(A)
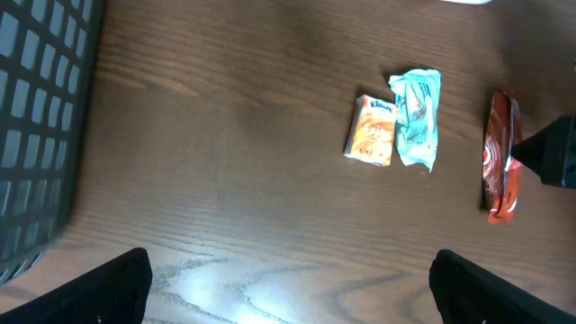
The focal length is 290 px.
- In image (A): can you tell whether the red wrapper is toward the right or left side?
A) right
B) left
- A) right
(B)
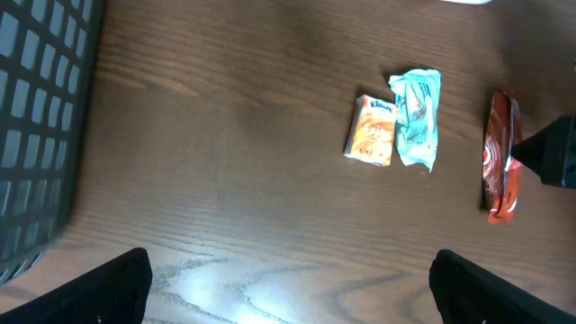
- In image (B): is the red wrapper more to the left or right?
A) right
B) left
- A) right
